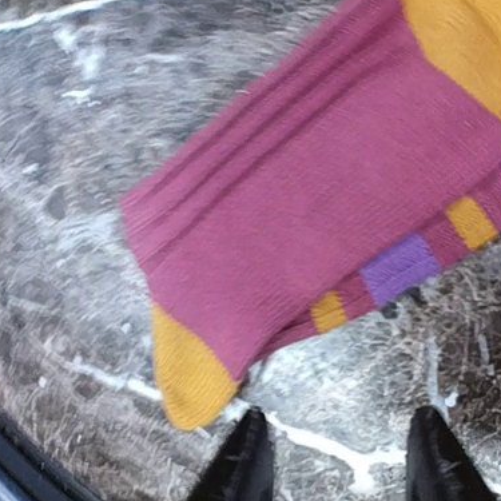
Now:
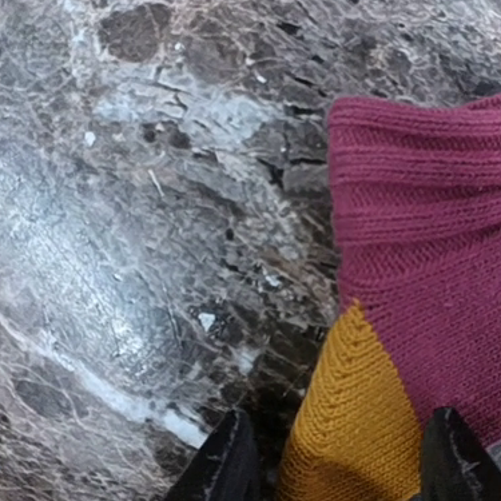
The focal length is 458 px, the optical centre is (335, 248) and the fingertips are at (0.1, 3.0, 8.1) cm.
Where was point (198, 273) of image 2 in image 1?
[117, 305]
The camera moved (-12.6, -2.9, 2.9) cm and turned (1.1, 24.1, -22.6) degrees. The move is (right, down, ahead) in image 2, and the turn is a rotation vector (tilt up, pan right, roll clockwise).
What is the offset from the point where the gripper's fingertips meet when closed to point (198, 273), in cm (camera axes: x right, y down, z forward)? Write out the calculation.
In image 1: (117, 305)
Lens distortion: too large to triangulate
Estimated depth ~ 9.2 cm
Right of the camera = (x - centre x) * depth / focal length = (198 - 335) * 9.2 / 458 = -2.8 cm
Down from the camera = (y - centre y) * depth / focal length = (273 - 248) * 9.2 / 458 = 0.5 cm
From the fingertips = (right, down, depth) - fingertips = (-2.8, 0.5, 9.2) - (0.1, 3.0, 8.1) = (-2.9, -2.5, 1.1) cm
Between the fingers? no
